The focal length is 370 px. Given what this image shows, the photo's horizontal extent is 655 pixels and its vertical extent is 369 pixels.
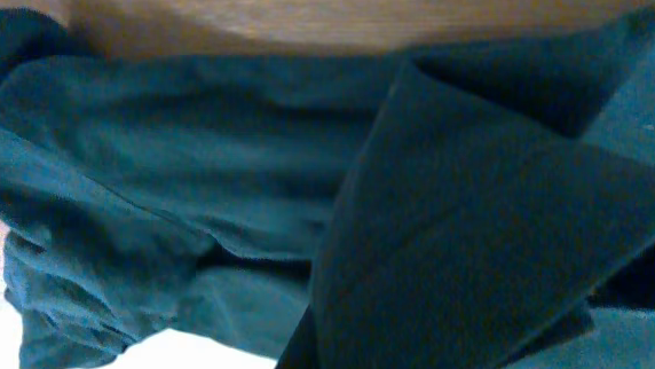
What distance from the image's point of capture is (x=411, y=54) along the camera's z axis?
141mm

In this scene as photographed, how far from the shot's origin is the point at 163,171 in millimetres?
172

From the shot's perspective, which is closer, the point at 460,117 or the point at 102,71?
the point at 460,117

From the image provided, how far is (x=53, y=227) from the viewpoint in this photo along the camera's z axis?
17.9 cm

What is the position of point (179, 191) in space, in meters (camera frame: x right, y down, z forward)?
(-0.069, 0.004, 0.176)

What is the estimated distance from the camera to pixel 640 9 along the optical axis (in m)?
0.112

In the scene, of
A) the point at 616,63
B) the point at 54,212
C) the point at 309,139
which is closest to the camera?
the point at 616,63

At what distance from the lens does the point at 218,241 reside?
0.627 ft

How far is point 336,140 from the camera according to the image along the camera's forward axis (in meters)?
0.158

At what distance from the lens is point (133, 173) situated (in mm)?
171

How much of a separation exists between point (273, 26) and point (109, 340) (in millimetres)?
198

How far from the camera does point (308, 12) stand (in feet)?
0.504

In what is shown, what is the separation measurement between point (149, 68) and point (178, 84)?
14 mm

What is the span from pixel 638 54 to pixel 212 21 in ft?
0.542

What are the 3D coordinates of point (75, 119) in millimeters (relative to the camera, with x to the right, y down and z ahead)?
(-109, -28, 163)

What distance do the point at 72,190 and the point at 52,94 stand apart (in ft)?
0.146

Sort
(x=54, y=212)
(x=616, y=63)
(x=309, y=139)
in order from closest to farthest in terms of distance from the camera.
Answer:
(x=616, y=63) → (x=309, y=139) → (x=54, y=212)

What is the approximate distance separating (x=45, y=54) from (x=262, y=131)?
0.397 ft

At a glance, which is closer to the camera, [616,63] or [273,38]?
[616,63]

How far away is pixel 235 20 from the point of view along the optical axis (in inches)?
6.58

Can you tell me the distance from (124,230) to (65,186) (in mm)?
33

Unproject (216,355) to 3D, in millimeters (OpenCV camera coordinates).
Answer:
(-71, 111, 241)
